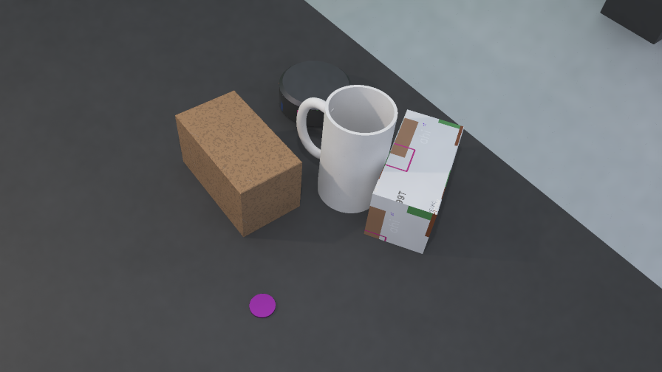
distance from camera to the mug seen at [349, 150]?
Roughly 0.522 metres.
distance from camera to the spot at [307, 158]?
Roughly 0.637 metres.
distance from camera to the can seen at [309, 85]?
Roughly 0.661 metres.
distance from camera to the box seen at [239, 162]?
Roughly 0.534 metres.
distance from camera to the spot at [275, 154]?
Roughly 0.544 metres.
